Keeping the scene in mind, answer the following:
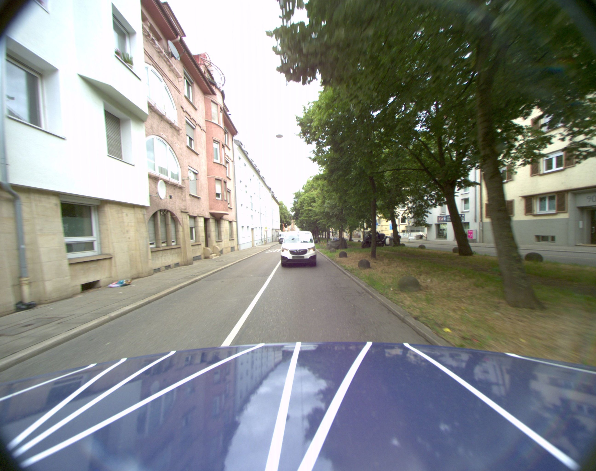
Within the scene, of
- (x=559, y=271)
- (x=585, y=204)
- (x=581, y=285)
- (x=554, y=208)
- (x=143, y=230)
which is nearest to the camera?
(x=581, y=285)

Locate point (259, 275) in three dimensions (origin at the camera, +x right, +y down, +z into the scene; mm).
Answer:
(-1726, 1652, 9215)

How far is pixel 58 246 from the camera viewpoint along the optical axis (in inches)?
221

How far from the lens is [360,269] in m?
8.30

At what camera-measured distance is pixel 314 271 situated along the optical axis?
9645 millimetres

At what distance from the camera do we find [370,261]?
1081 centimetres

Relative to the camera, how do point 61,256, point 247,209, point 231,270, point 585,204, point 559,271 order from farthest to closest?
point 247,209, point 585,204, point 231,270, point 559,271, point 61,256

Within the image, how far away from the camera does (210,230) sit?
17206 mm

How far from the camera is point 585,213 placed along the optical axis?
13.7m

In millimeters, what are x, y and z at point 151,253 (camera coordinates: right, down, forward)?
(-6608, 683, 9350)

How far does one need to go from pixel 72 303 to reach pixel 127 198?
391cm

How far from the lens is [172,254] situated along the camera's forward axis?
1099 cm

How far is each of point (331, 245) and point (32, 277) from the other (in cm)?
1751

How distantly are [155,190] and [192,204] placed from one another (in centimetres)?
461

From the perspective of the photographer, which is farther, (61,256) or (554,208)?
(554,208)

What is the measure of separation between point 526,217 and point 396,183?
12.7 metres

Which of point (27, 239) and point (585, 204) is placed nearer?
point (27, 239)

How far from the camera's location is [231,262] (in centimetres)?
1394

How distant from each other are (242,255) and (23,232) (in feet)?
46.6

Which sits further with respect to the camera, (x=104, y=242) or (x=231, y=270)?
(x=231, y=270)

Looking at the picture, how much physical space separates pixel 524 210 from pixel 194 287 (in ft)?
80.1

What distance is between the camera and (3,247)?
4.69 metres

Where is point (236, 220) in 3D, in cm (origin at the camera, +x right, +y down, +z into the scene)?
(-732, -205, 2430)
